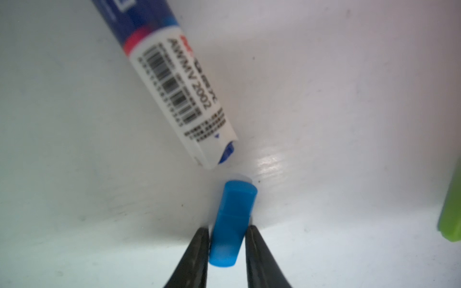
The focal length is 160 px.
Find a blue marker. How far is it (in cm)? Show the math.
Pixel: (194, 124)
Edges: (147, 87), (195, 58)
Span in the image = sqrt((195 - 147)^2 + (87 - 58)^2) = 56 px
Physical span ≈ 1.7 cm
Depth = focal length * physical span / span in the image = 160 * 1.7 / 56 = 4.9 cm
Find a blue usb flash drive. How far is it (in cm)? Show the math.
Pixel: (239, 194)
Edges: (216, 220), (247, 228)
Span in the image = sqrt((247 - 216)^2 + (228 - 220)^2) = 32 px
Physical span ≈ 1.7 cm
Depth = focal length * physical span / span in the image = 160 * 1.7 / 32 = 8.5 cm
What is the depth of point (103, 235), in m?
0.089
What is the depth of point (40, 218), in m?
0.081
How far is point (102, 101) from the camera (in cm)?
6.2
